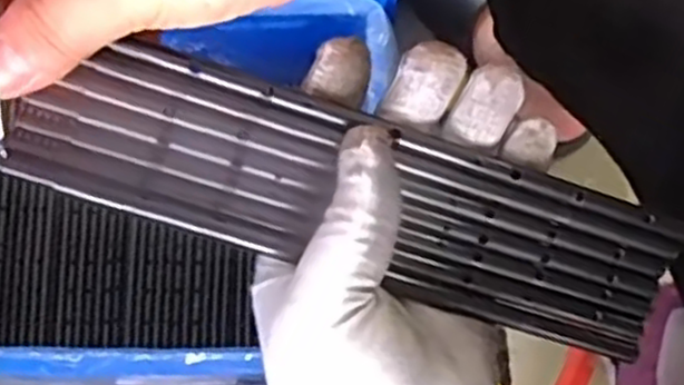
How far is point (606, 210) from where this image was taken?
0.296 meters

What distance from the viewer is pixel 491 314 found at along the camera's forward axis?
29.3 centimetres

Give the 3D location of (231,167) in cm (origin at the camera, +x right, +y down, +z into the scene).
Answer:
(-3.6, -0.8, 27.3)

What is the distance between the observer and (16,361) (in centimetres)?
66.1

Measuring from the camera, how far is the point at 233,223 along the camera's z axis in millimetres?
271

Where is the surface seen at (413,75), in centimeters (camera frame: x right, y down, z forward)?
(2.4, -3.9, 27.9)

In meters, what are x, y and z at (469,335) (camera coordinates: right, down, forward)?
(0.042, 0.047, 0.281)

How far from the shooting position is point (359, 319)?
24.8 cm

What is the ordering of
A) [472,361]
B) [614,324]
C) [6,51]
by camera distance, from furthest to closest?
1. [614,324]
2. [472,361]
3. [6,51]

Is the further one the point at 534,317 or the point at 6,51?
the point at 534,317

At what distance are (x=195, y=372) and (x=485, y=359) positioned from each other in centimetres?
43.3

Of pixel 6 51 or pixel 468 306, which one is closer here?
pixel 6 51

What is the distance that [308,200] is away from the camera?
0.916 ft

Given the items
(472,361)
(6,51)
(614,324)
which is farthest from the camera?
(614,324)

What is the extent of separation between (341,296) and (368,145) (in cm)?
4.8

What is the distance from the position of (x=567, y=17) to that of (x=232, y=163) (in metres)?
0.192

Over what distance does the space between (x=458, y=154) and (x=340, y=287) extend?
0.067 meters

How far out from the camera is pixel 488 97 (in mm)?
279

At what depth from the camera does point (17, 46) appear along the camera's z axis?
24.6cm

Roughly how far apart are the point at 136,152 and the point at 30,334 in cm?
50.6

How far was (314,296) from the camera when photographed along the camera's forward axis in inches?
9.84

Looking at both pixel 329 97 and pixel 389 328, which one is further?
pixel 329 97

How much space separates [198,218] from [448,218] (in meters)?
0.084
